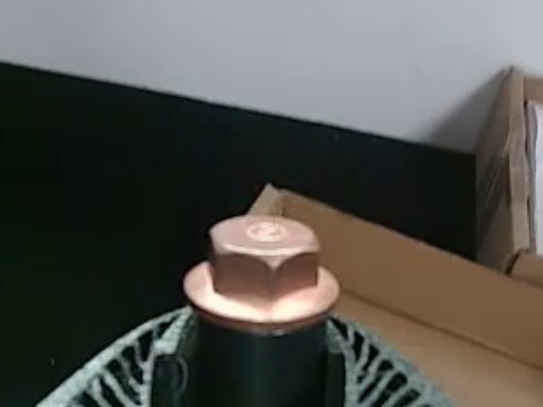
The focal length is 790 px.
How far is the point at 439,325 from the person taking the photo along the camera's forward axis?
30.3cm

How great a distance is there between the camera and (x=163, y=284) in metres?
0.314

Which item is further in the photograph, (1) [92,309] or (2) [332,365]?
(1) [92,309]

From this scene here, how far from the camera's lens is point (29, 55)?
0.400 metres

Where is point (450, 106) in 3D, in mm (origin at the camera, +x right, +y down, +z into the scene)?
(85, -46, 376)

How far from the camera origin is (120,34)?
1.253 ft

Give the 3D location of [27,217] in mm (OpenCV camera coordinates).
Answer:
(-101, 6, 333)

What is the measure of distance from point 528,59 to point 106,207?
0.644 ft

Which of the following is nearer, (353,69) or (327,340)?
(327,340)

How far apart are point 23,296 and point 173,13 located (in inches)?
5.79

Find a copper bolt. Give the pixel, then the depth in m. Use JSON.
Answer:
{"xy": [263, 268], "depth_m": 0.114}

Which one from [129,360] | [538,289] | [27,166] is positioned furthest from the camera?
[27,166]

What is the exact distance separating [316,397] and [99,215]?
0.229 m

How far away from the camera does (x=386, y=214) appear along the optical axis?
35.5 cm

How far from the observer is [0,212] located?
0.334m

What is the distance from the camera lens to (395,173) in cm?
37.5

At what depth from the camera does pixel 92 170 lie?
0.357m

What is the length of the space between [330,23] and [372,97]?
4.4 cm
